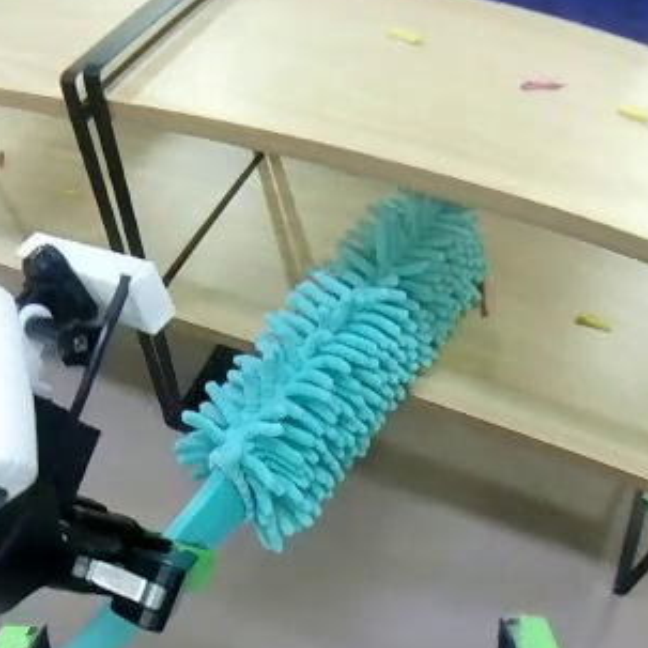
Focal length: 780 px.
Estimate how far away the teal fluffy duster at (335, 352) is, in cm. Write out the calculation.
Actual size: about 8.6 cm
Edge pixels: (281, 310), (397, 401)
Apparent size = sqrt((397 - 281)^2 + (401 - 310)^2) = 147 px
Depth = focal length * actual size / apparent size = 780 * 8.6 / 147 = 45.6 cm
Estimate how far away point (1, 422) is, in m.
0.198
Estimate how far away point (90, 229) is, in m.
0.607
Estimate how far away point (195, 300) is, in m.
0.557
